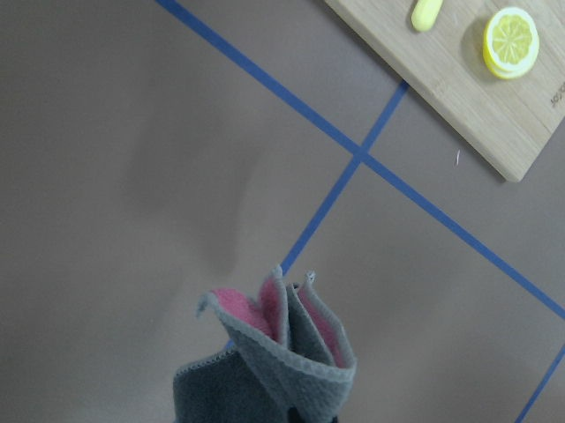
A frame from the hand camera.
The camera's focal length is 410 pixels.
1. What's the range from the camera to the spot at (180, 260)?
35.6 cm
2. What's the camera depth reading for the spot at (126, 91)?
32.1 cm
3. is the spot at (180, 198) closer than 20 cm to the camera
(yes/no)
no
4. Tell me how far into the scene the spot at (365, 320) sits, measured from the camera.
42.3 cm
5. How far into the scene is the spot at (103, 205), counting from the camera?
32.9 cm
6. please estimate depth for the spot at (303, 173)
37.6 cm
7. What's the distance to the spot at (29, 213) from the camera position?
31.4 cm
